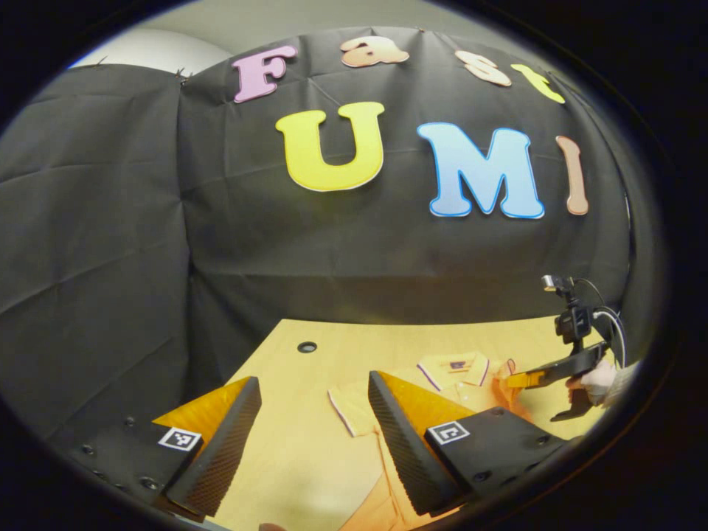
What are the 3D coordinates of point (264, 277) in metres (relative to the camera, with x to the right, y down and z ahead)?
(-0.393, 0.061, 0.983)

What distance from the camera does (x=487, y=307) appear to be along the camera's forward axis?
2.816 feet

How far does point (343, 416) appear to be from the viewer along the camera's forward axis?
48.9 centimetres

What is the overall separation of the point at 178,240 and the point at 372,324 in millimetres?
1046

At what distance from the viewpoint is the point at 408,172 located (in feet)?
2.65

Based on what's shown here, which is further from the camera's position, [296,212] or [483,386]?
[296,212]

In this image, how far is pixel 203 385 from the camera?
974 millimetres

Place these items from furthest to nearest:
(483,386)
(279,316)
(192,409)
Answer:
(279,316)
(483,386)
(192,409)

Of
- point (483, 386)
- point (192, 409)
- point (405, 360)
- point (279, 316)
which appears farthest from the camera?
point (279, 316)

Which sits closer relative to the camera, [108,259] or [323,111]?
[108,259]

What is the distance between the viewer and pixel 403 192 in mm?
826

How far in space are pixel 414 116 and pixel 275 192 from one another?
68.9cm

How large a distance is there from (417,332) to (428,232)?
0.43m

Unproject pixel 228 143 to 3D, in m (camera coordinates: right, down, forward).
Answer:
(-0.561, -0.678, 0.870)

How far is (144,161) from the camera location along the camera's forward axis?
682 mm

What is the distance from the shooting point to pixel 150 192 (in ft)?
2.46

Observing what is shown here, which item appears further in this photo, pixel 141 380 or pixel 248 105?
pixel 248 105

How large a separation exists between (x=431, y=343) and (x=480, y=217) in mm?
556

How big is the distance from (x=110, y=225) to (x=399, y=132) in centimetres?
123.5

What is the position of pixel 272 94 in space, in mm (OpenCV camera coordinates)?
(-327, -938, 789)

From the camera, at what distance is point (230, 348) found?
3.675ft

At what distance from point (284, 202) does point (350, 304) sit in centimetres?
54.5

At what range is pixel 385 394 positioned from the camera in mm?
119
